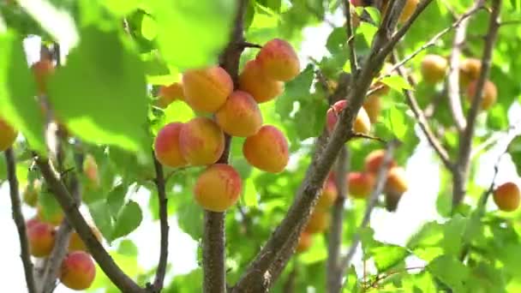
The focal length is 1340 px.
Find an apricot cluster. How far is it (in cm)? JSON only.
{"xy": [228, 122], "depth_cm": 112.6}
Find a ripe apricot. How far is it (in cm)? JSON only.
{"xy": [206, 88], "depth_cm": 108.7}
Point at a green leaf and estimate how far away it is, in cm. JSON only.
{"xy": [103, 92], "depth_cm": 68.2}
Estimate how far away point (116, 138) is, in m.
0.695
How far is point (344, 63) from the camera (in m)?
1.312
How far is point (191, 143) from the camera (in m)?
1.128
